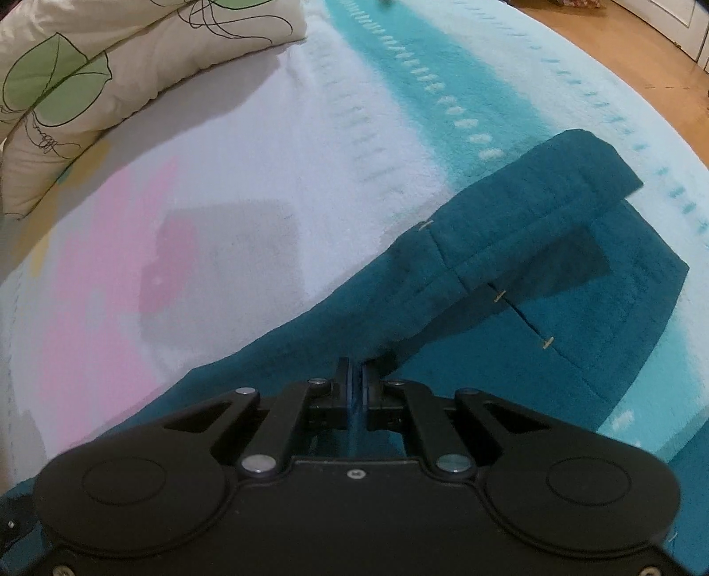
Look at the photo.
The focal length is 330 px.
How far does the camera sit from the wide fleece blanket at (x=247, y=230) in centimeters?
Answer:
The wide fleece blanket at (x=247, y=230) is at a depth of 22.0cm.
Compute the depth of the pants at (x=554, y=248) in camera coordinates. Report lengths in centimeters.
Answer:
Along the camera's viewing axis, the pants at (x=554, y=248) is 14.0cm out.
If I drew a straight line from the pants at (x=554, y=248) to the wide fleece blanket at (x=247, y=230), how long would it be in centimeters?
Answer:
The straight-line distance between the pants at (x=554, y=248) and the wide fleece blanket at (x=247, y=230) is 19.2cm.
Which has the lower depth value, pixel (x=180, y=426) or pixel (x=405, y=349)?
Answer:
In the comparison between pixel (x=180, y=426) and pixel (x=405, y=349), the closer to the camera is pixel (x=180, y=426).
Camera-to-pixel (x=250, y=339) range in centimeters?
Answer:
The depth of pixel (x=250, y=339) is 19.1cm.
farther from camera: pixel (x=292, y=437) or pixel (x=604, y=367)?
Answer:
Of pixel (x=292, y=437) and pixel (x=604, y=367), the one farther from the camera is pixel (x=604, y=367).
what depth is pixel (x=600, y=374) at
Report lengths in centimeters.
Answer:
The estimated depth of pixel (x=600, y=374) from the camera is 12.0cm.
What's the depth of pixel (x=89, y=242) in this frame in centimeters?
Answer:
The camera sees pixel (x=89, y=242) at a depth of 26.5cm.
